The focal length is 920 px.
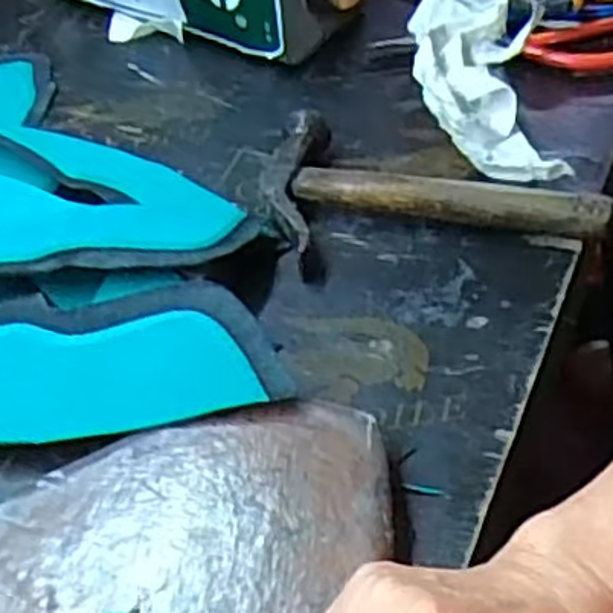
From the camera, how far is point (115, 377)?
1.310 feet

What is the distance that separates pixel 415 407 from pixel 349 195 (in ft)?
0.45

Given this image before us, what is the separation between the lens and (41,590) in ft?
1.12

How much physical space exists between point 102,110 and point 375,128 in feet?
0.60

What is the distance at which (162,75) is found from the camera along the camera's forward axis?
63.7 cm

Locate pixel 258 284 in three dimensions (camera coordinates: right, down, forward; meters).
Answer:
(-0.024, -0.010, 0.476)

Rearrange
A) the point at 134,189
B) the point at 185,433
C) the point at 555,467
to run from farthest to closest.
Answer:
the point at 555,467, the point at 134,189, the point at 185,433

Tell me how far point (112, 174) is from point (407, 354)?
0.21m

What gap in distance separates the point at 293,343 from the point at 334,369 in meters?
0.03

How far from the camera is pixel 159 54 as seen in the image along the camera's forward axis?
654mm

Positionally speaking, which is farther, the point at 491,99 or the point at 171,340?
the point at 491,99

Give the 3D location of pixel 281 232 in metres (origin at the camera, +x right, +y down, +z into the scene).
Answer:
(-0.013, -0.039, 0.497)

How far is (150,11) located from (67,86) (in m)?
0.08

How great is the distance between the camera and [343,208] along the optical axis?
499 millimetres

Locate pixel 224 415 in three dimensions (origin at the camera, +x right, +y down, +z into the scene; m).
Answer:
(-0.034, 0.047, 0.389)

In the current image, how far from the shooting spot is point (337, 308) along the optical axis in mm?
460

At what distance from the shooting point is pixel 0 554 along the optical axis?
1.163 ft

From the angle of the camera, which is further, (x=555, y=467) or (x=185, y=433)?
(x=555, y=467)

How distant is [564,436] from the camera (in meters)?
0.79

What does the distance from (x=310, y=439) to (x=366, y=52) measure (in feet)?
1.10

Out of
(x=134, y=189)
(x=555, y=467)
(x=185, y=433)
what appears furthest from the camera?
(x=555, y=467)

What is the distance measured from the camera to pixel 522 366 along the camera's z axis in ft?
1.37
